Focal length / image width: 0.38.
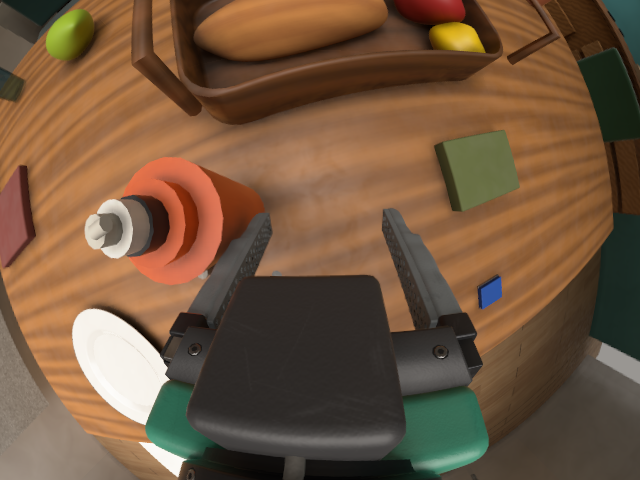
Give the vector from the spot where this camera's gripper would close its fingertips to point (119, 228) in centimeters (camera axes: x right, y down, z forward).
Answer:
(-7.5, 0.9, -10.3)

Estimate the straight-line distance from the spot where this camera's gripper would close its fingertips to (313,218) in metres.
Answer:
0.120

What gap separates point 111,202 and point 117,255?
0.020m

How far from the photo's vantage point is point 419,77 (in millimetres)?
248

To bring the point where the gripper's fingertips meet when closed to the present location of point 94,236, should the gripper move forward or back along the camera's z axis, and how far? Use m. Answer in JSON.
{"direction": "back", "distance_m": 0.114}

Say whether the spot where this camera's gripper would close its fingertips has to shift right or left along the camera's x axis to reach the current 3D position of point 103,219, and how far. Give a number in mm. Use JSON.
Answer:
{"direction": "left", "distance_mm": 73}

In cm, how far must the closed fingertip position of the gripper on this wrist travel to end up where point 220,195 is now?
7.8

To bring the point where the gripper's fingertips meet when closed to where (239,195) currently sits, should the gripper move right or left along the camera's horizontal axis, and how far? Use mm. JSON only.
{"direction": "left", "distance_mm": 60}

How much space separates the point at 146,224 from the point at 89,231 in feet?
0.081

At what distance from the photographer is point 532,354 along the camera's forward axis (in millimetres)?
1370

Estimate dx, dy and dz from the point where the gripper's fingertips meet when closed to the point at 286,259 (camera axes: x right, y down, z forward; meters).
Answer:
(-0.045, 0.037, 0.122)

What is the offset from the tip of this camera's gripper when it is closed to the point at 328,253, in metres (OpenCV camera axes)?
(0.006, 0.030, 0.126)

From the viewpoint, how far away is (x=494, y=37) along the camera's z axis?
0.193 m

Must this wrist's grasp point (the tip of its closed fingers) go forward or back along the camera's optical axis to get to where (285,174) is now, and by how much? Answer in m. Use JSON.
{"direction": "forward", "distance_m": 0.109}

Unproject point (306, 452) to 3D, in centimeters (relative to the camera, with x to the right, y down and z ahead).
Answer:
(-0.2, 2.9, 2.4)

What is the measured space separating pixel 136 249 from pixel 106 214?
0.75 inches

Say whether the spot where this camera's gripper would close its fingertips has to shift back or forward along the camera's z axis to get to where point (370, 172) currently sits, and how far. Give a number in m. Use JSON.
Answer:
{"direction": "forward", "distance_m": 0.118}

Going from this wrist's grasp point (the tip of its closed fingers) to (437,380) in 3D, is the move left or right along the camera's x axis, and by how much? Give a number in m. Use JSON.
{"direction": "right", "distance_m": 0.024}

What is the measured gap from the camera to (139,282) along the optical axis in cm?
27.3

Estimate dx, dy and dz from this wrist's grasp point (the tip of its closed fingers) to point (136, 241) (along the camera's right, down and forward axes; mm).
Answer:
(-72, 14, -97)
